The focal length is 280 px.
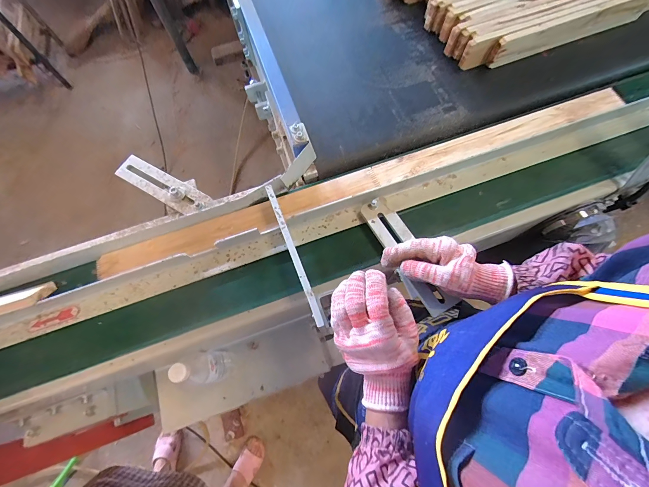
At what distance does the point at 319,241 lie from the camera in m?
0.494

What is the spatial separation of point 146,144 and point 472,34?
5.963 feet

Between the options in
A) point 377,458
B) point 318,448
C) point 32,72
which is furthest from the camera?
point 32,72

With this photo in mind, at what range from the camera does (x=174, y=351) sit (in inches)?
18.34

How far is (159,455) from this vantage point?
108.2 cm

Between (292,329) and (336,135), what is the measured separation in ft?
1.499

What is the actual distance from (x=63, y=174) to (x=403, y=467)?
221.4 cm

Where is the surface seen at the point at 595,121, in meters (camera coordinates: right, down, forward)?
(0.509, -0.228, 0.532)

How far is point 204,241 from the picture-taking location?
19.51 inches

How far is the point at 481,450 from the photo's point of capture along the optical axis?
19.0 centimetres

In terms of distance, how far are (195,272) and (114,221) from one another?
141.1 cm

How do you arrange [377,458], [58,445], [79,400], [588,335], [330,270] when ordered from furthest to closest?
[58,445] > [79,400] > [330,270] > [377,458] > [588,335]

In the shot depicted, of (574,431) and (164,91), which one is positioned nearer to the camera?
(574,431)

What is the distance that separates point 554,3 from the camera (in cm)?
58.1

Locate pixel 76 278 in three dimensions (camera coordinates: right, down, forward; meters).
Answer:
(-0.431, 0.061, 0.493)

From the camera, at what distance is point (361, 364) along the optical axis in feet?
1.111

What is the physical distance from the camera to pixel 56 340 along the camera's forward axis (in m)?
0.461

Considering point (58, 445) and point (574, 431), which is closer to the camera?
point (574, 431)

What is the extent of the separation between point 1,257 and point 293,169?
76.33 inches

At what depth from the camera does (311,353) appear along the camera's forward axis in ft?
2.228

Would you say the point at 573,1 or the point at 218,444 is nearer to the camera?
the point at 573,1

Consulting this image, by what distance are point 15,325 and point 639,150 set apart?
1.132 meters

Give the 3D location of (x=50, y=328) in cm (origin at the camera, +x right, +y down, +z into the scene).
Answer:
(-44.5, 13.8, 46.1)
